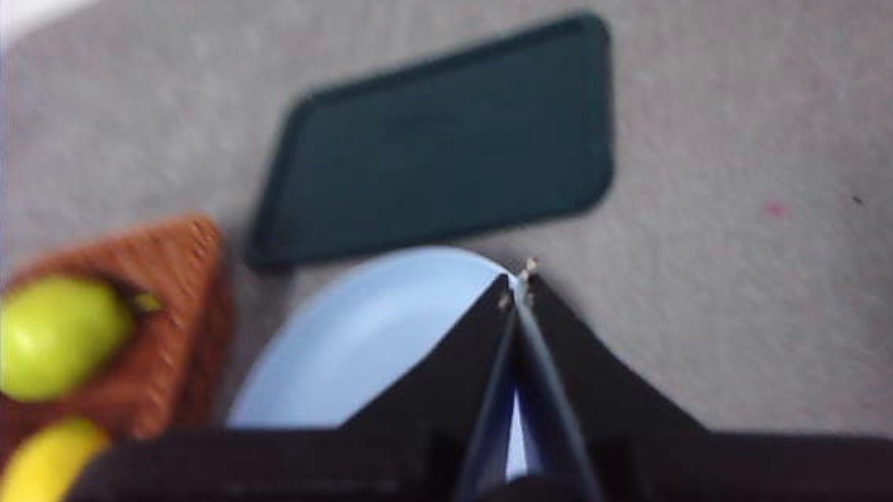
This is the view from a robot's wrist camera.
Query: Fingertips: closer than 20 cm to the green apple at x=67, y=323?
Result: Nope.
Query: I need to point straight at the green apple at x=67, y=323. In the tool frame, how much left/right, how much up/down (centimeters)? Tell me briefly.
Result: Go 27.5 cm left and 18.2 cm down.
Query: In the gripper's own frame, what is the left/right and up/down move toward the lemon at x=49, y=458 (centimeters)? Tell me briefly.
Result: Go 25.4 cm left and 22.1 cm down.
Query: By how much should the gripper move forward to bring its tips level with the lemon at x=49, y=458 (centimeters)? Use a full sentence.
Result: Projected onto the approach axis, the distance from the fingertips to the lemon at x=49, y=458 comes to 19.7 cm.
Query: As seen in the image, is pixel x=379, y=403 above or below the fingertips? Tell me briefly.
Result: In the image, pixel x=379, y=403 is below the fingertips.
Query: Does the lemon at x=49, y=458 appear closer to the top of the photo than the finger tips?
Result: Nope.
